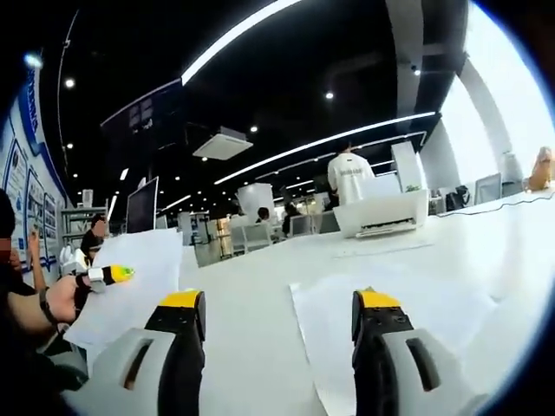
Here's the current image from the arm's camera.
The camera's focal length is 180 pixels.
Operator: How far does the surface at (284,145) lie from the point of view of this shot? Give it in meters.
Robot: about 4.49 meters
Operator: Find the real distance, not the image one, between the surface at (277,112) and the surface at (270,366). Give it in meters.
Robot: about 3.59 meters
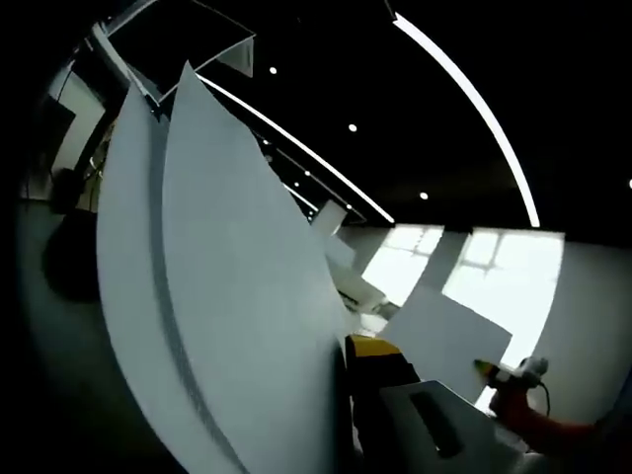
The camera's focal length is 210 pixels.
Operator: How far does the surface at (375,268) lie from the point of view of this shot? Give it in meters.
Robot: about 4.66 meters
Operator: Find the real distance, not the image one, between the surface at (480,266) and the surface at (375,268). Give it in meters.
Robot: about 2.49 meters
